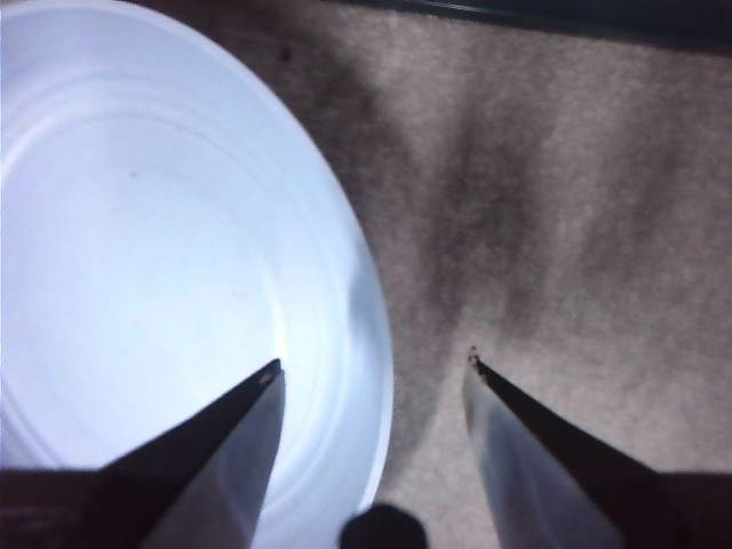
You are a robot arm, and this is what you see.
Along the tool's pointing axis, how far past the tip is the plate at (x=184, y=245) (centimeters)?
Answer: Still 6.0cm.
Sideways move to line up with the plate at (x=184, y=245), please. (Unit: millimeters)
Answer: 64mm left or so.
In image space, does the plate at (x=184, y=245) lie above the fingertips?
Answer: Yes.
